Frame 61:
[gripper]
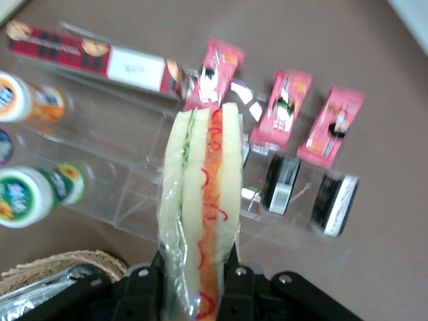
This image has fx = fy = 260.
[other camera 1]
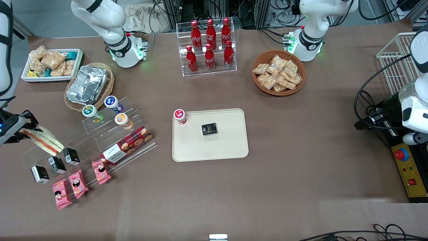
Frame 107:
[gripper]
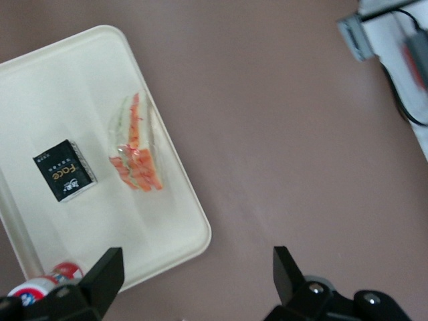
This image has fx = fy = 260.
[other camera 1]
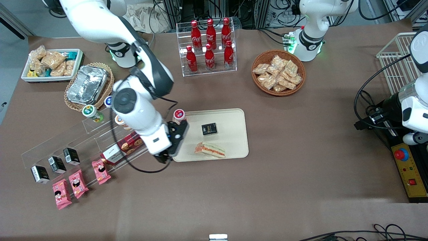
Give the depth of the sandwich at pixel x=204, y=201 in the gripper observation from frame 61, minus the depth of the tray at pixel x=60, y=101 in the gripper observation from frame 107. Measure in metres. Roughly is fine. -0.25 m
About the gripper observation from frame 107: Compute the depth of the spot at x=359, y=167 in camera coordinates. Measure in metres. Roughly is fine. 0.41 m
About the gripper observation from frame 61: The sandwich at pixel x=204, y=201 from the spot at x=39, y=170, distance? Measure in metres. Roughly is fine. 0.21 m
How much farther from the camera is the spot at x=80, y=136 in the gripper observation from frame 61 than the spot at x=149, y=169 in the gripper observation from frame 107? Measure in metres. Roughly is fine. 0.13 m
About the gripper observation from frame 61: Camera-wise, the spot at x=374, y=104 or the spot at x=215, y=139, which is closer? the spot at x=215, y=139
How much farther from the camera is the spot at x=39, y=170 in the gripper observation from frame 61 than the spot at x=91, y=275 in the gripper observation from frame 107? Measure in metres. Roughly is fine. 0.15 m
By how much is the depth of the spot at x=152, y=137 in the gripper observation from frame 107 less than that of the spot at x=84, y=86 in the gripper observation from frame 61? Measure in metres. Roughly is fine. 0.10 m
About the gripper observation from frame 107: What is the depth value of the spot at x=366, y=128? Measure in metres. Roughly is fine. 0.42 m
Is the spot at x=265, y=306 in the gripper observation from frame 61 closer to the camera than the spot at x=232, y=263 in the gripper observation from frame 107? yes
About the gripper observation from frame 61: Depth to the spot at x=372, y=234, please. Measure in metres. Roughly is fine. 0.47 m
